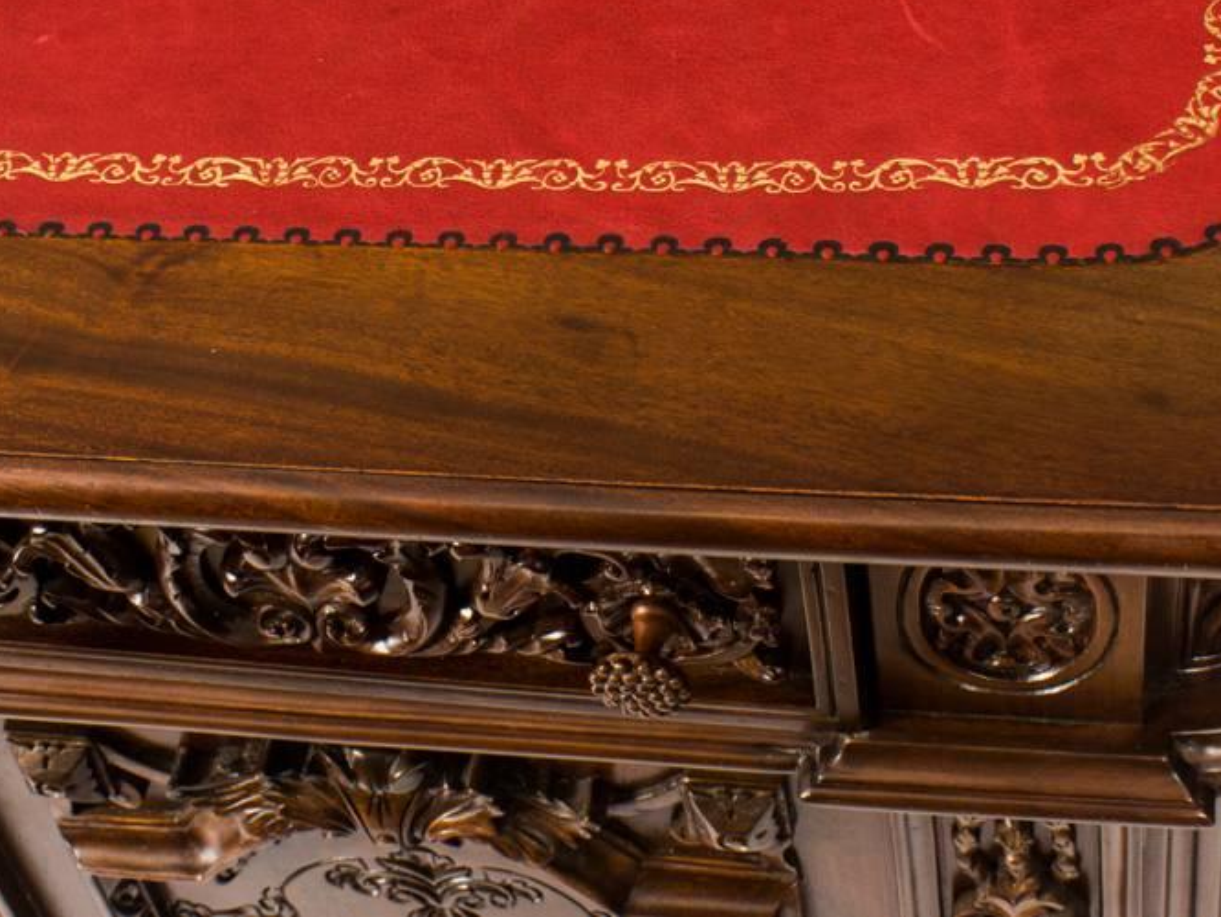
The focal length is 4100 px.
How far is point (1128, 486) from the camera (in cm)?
140.9
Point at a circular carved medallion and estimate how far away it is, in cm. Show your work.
Location: (1009, 624)
Opposite edges: (904, 615), (1111, 631)
Apparent span = sqrt((1111 - 904)**2 + (631 - 615)**2) = 208 px
True span ~ 7.7 cm
Depth = focal length * true span / apparent span = 4100 * 7.7 / 208 = 151.8 cm
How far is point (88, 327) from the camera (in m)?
1.532
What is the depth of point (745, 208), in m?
1.532
